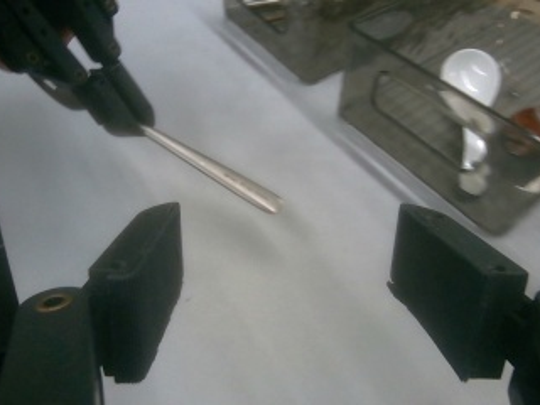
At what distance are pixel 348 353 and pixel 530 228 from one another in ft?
0.477

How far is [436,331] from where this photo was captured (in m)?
0.085

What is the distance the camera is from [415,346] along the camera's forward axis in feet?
0.657

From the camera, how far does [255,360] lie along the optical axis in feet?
0.647

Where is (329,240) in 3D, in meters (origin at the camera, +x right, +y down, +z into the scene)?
(0.038, 0.024, 0.238)

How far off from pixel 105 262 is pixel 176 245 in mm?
26

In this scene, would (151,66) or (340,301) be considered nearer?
(340,301)

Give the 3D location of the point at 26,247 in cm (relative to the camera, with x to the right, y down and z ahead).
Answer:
(-16.5, 3.0, 23.8)

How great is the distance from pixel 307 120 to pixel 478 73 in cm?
13.9

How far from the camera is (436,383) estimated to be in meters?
0.190

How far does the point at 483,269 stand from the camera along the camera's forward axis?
70mm

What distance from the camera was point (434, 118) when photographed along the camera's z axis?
29.4cm

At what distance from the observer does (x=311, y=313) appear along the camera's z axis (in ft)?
0.694

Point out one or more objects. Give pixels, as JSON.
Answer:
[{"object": "handle", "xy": [213, 169]}]

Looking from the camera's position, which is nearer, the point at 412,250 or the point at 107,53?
the point at 412,250

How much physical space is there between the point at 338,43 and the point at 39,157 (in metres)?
0.261

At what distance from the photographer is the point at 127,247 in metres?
0.076

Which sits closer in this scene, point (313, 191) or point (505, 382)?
point (505, 382)
